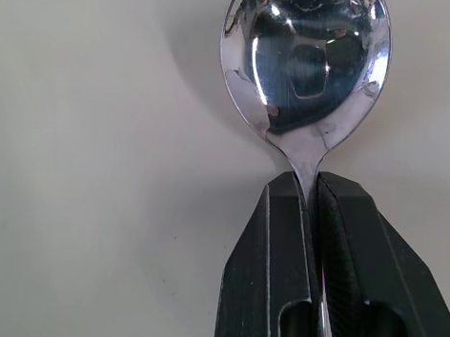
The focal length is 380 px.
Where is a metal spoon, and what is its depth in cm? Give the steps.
Location: (305, 48)
Opposite edges: (224, 27), (370, 108)
Apparent span = sqrt((370 - 224)^2 + (108 - 27)^2) = 167 px
Actual span: about 4.4 cm
Depth = focal length * actual span / apparent span = 380 * 4.4 / 167 = 10.0 cm
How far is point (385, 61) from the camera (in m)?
0.098
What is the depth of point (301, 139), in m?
0.098
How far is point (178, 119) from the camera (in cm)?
11.4
